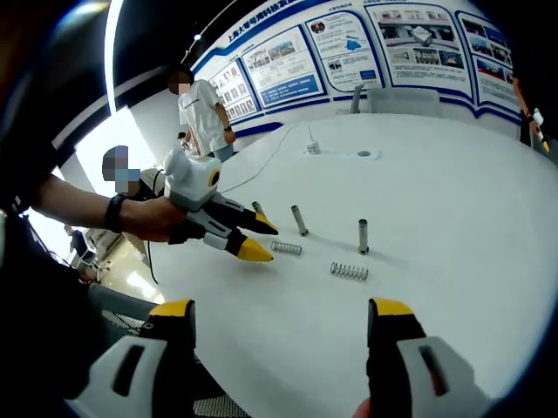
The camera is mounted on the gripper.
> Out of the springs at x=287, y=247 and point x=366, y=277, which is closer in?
point x=366, y=277
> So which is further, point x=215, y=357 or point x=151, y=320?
point x=215, y=357
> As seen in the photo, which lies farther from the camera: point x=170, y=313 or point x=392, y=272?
point x=392, y=272
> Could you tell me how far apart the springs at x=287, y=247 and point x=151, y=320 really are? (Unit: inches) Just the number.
9
